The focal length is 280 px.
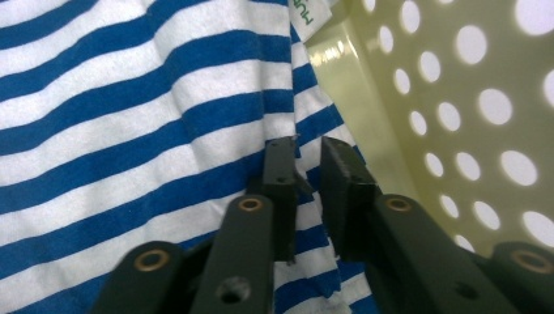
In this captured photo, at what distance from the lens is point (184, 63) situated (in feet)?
0.287

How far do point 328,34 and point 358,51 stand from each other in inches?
0.54

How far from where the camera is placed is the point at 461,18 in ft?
0.207

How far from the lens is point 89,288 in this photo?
87 millimetres

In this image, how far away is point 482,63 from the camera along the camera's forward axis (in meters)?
0.062

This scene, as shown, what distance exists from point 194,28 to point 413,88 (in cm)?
7.1

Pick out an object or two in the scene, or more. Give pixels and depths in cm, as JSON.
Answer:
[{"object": "basket wall", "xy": [457, 98], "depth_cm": 7.3}, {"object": "cloth label", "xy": [307, 13], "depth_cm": 10.4}]

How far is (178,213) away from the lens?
83mm

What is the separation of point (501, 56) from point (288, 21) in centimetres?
6.4

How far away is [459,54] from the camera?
6.7cm

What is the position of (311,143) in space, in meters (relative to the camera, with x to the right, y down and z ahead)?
(0.012, -0.005, 0.100)

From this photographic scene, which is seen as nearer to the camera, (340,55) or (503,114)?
(503,114)

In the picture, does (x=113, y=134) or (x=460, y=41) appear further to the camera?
(x=113, y=134)

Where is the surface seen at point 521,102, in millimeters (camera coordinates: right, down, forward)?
(50, -11, 57)

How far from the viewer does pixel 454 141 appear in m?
0.081

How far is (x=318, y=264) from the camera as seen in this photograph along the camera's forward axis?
104 millimetres

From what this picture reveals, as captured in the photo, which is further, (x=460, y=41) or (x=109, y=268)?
(x=109, y=268)

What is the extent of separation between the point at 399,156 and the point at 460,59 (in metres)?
0.053
